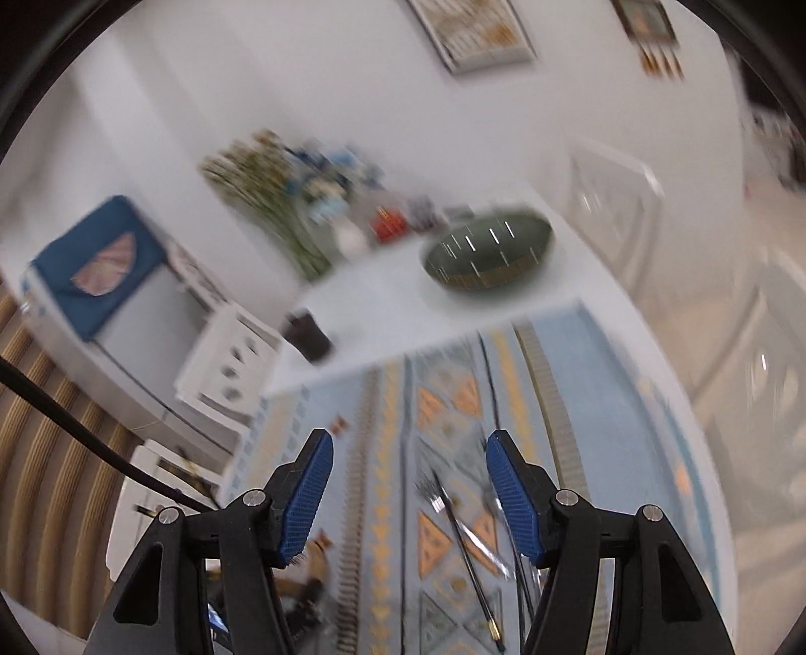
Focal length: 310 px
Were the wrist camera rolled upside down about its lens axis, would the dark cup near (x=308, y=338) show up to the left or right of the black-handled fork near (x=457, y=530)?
Right.

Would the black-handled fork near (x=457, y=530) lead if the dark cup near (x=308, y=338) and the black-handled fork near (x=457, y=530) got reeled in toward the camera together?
Yes.

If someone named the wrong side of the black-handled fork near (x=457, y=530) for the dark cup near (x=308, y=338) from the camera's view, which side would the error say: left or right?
Right.

